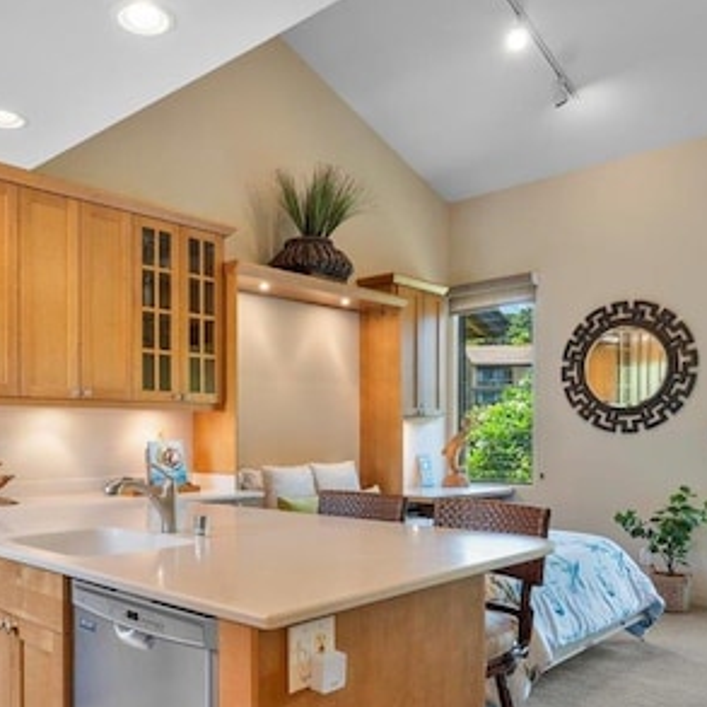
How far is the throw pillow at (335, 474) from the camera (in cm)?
515.2
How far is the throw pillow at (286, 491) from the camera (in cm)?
467.6
